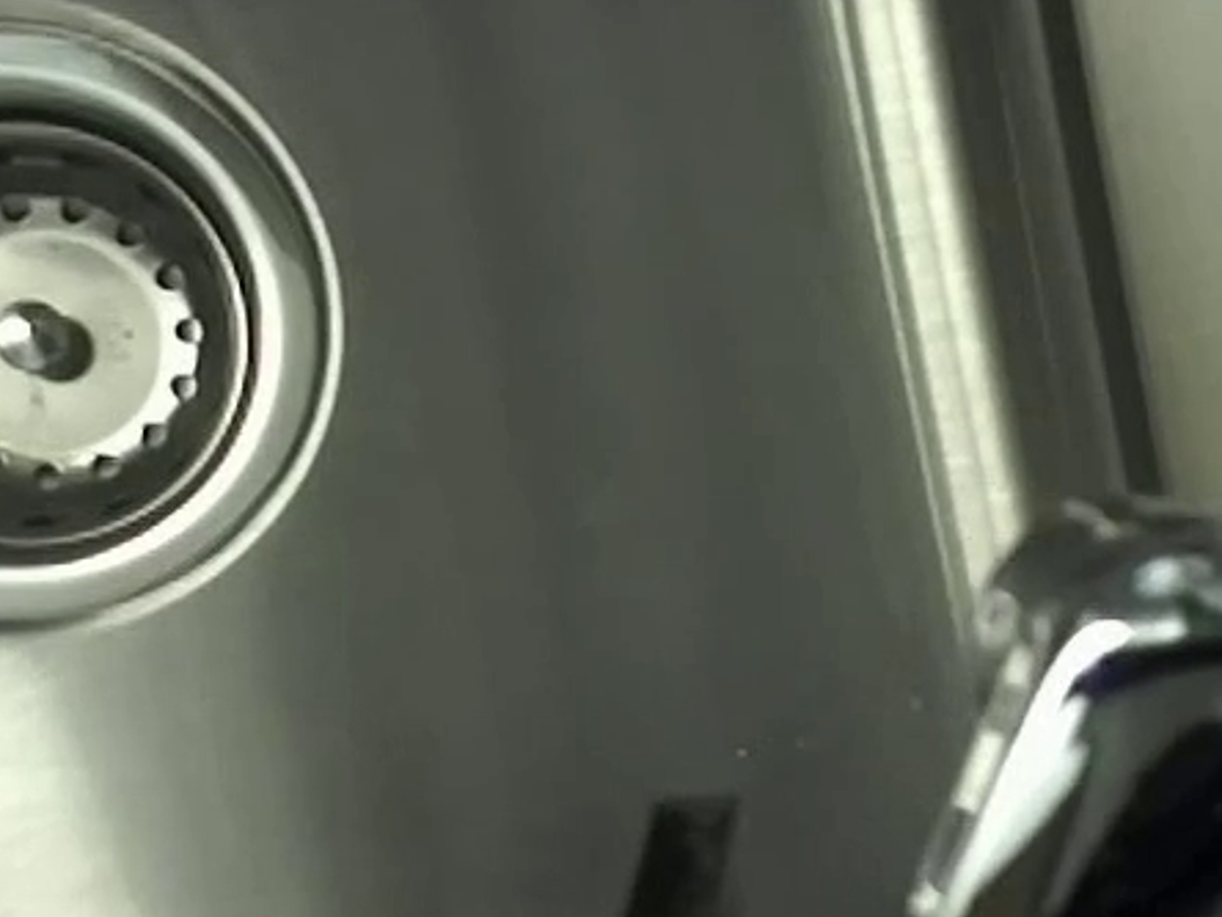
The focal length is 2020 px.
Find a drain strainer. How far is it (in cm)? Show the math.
Pixel: (9, 271)
Edge pixels: (6, 26), (6, 620)
Span in pixels = 620 - 26 = 594 px
Physical span ≈ 11.4 cm
Distance from the camera = focal length · physical span / span in pixels = 2020 · 11.4 / 594 = 38.8 cm
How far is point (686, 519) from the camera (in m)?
0.41
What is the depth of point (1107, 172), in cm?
37.9
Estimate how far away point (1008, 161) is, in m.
0.39
